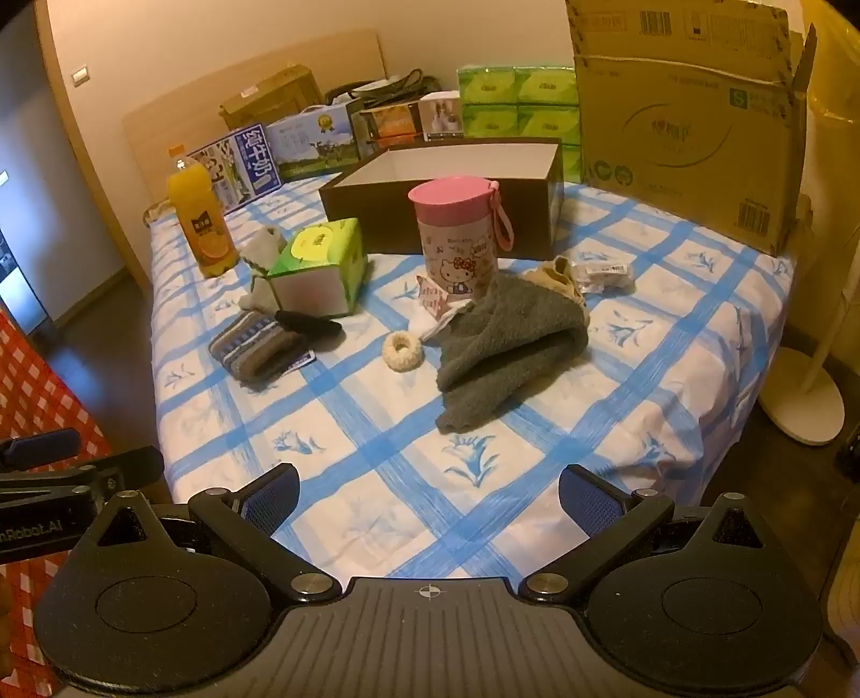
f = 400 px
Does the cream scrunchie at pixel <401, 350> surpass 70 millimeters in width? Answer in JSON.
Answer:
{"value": false}
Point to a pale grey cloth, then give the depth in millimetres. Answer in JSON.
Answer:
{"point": [264, 247], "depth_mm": 515}
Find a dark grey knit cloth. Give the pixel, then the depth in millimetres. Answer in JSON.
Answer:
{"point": [506, 344], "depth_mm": 341}
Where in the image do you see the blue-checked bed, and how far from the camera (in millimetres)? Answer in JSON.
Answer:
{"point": [376, 462], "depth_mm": 334}
